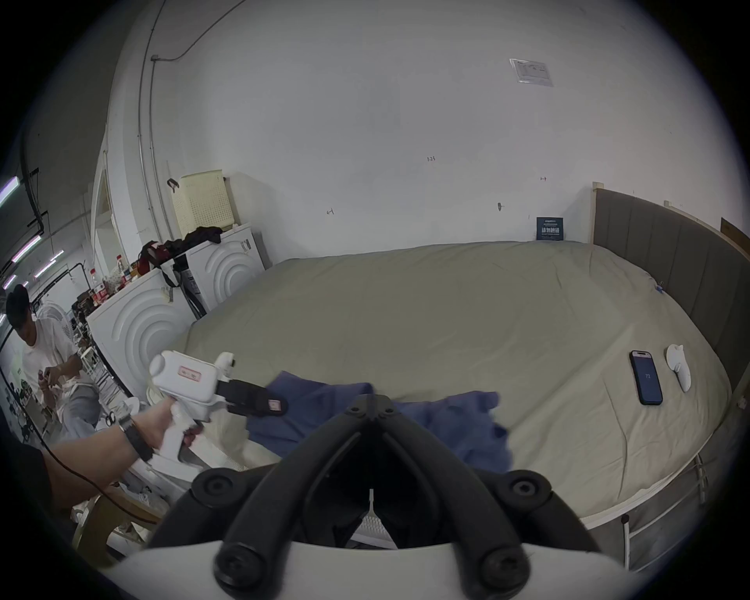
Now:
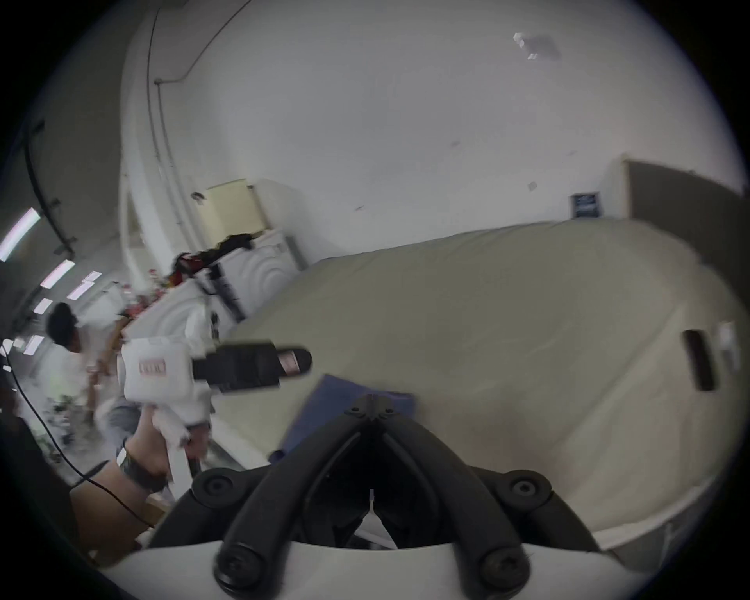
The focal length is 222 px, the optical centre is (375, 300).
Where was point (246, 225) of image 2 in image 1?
[216, 218]
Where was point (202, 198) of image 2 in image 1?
[176, 185]
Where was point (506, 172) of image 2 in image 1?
[475, 191]
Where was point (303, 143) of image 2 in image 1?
[283, 141]
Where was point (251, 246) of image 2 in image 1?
[219, 240]
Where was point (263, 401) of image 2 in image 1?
hidden
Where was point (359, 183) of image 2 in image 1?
[332, 187]
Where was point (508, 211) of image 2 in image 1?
[473, 228]
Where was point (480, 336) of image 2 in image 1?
[433, 345]
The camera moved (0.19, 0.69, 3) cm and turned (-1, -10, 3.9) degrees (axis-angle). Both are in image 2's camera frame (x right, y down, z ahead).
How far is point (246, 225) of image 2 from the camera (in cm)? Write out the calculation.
Same point in image 1: (216, 218)
Lens distortion: too large to triangulate
Depth ~ 138.1 cm
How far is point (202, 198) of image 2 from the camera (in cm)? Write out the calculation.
Same point in image 1: (176, 185)
Lens distortion: too large to triangulate
Depth ~ 113.0 cm
